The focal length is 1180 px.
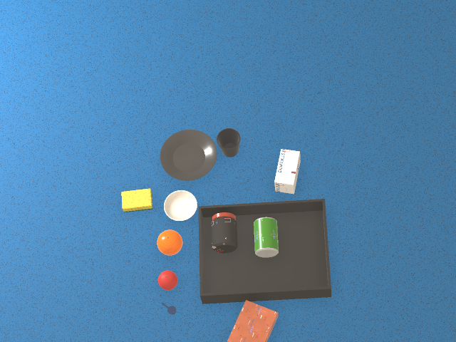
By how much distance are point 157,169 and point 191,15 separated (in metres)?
0.60

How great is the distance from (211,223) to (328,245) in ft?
1.25

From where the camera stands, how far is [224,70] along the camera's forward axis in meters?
4.01

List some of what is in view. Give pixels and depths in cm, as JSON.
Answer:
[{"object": "jar", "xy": [224, 232], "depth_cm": 366.3}, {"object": "box", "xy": [287, 171], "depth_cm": 375.1}]

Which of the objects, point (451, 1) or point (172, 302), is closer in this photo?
point (172, 302)

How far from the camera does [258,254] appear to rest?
3.67 meters

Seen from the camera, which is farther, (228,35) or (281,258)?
(228,35)

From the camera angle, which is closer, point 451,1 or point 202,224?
point 202,224

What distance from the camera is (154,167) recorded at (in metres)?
3.87

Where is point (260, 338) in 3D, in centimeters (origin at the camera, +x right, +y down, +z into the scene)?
(9.8, 50.8, 355.8)

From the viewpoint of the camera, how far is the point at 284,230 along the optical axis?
3737 mm

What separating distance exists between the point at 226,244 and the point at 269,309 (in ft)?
0.80

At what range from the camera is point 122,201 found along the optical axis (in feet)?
12.46

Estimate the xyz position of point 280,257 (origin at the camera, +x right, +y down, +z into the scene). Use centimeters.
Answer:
(16.5, 27.2, 369.8)

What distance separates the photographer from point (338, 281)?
3652 mm

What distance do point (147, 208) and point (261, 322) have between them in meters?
0.54

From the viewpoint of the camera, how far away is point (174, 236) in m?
3.68

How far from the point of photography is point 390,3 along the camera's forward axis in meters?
4.08
